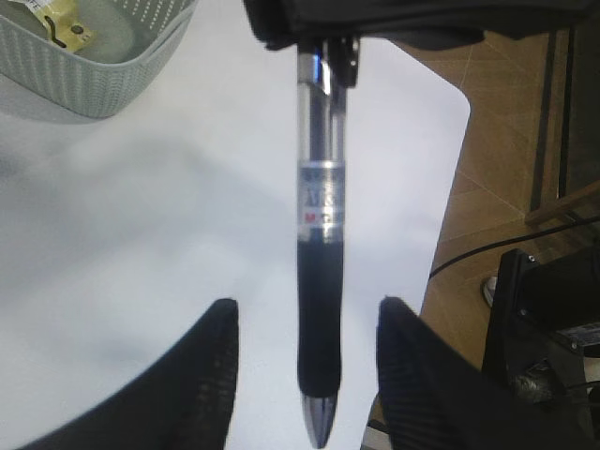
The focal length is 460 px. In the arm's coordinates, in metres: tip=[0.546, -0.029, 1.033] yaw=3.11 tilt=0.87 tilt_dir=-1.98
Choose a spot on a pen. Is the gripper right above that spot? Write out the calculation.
Pen: at (320, 281)
Spot straight below the gripper: (309, 331)
Offset right in the picture ≈ -0.008 m (measured in the arm's xy plane; from this camera angle, the point appears right of the landing spot)
Offset up in the picture ≈ 0.007 m
Picture right, in the arm's axes = (cos(yaw), sin(yaw)) = (cos(3.11), sin(3.11)) = (-1.000, 0.032)
Picture up, in the arm's axes = (-sin(yaw), cos(yaw)) = (-0.032, -1.000)
Move = offset right × picture right + offset up × picture up = -0.008 × (-1.000, 0.032) + 0.007 × (-0.032, -1.000) = (0.008, -0.007) m
Goal = tip + move = (0.546, -0.029) + (0.008, -0.007) = (0.554, -0.036) m
Length of the move = √(0.008² + (-0.007)²) = 0.011 m
Lined up (within 0.02 m)? 0.011 < 0.02, so yes
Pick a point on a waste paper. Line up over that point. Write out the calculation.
Waste paper: at (55, 14)
Spot straight below the gripper: (309, 331)
Offset right in the picture ≈ -0.135 m
Offset up in the picture ≈ 0.319 m
Picture right, in the arm's axes = (cos(yaw), sin(yaw)) = (cos(3.11), sin(3.11)) = (-1.000, 0.032)
Picture up, in the arm's axes = (-sin(yaw), cos(yaw)) = (-0.032, -1.000)
Move = offset right × picture right + offset up × picture up = -0.135 × (-1.000, 0.032) + 0.319 × (-0.032, -1.000) = (0.125, -0.323) m
Goal = tip + move = (0.546, -0.029) + (0.125, -0.323) = (0.671, -0.352) m
Length of the move = √(0.125² + (-0.323)²) = 0.346 m
Lined up before the move (within 0.02 m)? 0.346 ≥ 0.02, so no
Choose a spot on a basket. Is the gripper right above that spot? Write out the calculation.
Basket: at (103, 81)
Spot straight below the gripper: (309, 331)
Offset right in the picture ≈ -0.078 m
Offset up in the picture ≈ 0.216 m
Picture right, in the arm's axes = (cos(yaw), sin(yaw)) = (cos(3.11), sin(3.11)) = (-1.000, 0.032)
Picture up, in the arm's axes = (-sin(yaw), cos(yaw)) = (-0.032, -1.000)
Move = offset right × picture right + offset up × picture up = -0.078 × (-1.000, 0.032) + 0.216 × (-0.032, -1.000) = (0.071, -0.218) m
Goal = tip + move = (0.546, -0.029) + (0.071, -0.218) = (0.617, -0.247) m
Length of the move = √(0.071² + (-0.218)²) = 0.229 m
Lined up (within 0.02 m)? 0.229 ≥ 0.02, so no
